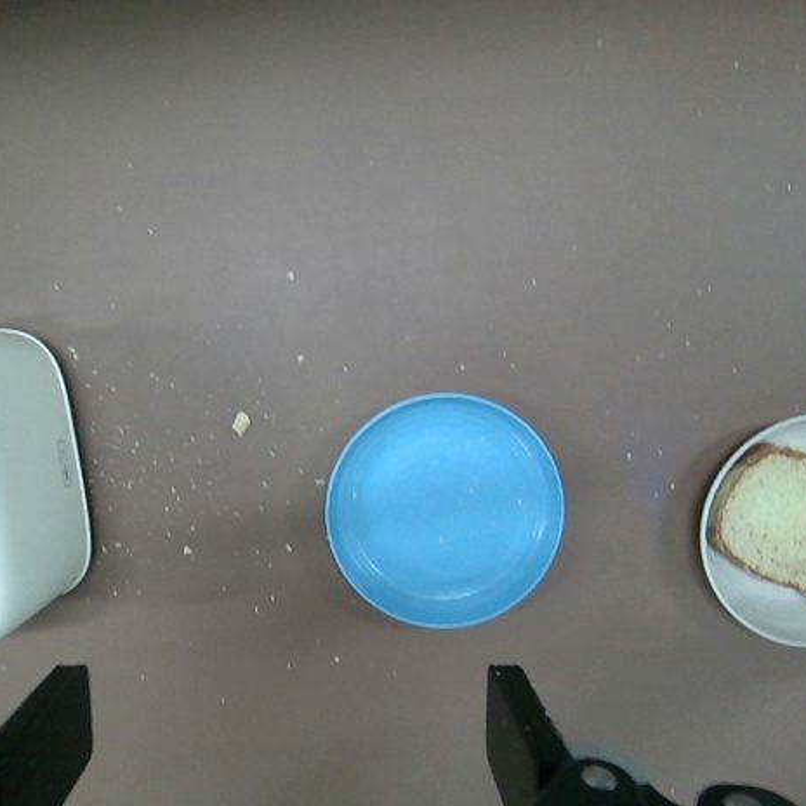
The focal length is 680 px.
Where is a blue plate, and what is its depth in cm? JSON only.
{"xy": [445, 494], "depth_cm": 57.8}
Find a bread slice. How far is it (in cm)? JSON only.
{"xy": [801, 521], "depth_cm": 55.5}
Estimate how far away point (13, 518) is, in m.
0.452
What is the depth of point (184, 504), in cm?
58.8
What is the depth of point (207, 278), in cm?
56.9
